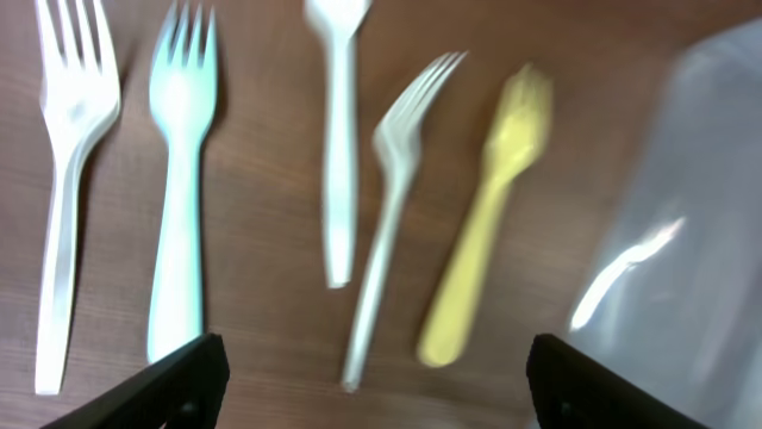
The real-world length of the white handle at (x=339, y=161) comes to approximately 118 mm.
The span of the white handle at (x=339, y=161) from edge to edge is 15 mm.
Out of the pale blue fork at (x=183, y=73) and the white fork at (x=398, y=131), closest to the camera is the pale blue fork.
